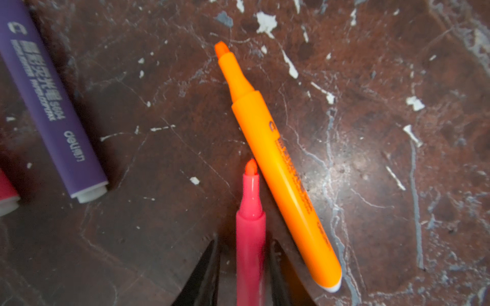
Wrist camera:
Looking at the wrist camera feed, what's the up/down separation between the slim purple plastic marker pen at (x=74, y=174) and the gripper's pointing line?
up: 4.0 centimeters
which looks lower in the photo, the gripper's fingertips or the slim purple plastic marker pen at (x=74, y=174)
the gripper's fingertips
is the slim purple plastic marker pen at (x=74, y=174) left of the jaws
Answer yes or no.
yes
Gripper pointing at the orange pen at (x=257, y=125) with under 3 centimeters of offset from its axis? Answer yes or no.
no
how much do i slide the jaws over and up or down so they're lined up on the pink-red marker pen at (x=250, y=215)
right: 0.3 centimeters, up: 2.8 centimeters
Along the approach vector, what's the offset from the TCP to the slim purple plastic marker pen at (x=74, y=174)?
0.9 centimeters
